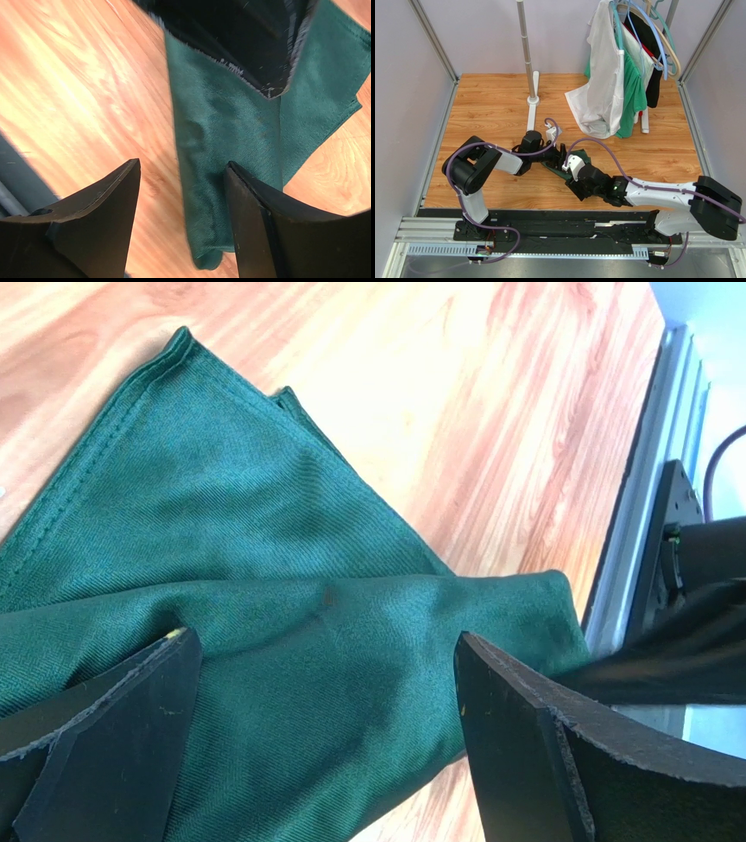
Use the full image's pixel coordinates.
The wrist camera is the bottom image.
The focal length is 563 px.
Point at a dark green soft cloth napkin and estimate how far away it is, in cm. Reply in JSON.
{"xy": [285, 585], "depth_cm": 18.2}
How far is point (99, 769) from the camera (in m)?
0.09
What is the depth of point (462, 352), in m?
0.28
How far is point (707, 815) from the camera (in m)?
0.05
